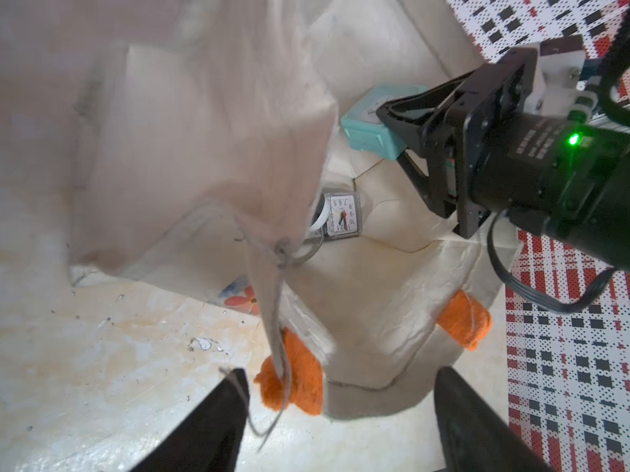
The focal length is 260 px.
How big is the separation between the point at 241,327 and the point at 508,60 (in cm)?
31.2

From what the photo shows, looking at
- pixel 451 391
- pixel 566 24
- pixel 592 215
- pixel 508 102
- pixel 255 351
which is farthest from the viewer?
pixel 566 24

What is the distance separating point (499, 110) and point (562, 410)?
2.520 feet

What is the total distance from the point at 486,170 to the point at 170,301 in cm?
28.8

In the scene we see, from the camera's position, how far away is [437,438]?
1.456 ft

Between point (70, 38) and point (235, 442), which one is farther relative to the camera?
point (70, 38)

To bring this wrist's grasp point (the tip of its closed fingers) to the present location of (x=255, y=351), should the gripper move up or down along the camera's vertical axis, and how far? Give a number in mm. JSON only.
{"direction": "down", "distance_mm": 73}

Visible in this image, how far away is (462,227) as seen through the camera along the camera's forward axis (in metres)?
0.17

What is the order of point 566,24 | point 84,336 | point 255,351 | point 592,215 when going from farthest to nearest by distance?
point 566,24, point 255,351, point 84,336, point 592,215

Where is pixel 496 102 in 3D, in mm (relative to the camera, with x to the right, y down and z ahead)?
(95, -65, 129)

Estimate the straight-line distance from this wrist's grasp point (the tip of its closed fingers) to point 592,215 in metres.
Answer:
0.13

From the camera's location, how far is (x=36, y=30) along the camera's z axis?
0.25m

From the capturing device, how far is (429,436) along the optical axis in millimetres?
436

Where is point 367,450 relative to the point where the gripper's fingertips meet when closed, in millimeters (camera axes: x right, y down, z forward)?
(65, 232, 273)

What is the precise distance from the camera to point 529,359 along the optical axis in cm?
63.2

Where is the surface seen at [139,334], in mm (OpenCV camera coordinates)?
(-158, 84, 259)

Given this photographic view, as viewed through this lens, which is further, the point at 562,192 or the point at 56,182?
the point at 56,182

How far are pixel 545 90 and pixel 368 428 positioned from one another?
1.369ft

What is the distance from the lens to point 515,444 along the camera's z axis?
0.06 metres

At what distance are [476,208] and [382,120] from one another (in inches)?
3.81

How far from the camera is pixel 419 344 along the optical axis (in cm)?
20.8

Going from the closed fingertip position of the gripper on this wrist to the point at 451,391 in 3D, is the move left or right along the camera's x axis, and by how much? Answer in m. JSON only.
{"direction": "right", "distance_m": 0.033}

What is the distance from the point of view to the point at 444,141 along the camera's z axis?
0.14m

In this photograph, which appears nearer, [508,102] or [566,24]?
[508,102]

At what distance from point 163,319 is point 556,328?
82.3 cm

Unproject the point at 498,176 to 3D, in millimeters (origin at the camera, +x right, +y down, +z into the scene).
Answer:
(102, -31, 137)

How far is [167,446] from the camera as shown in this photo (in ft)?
0.22
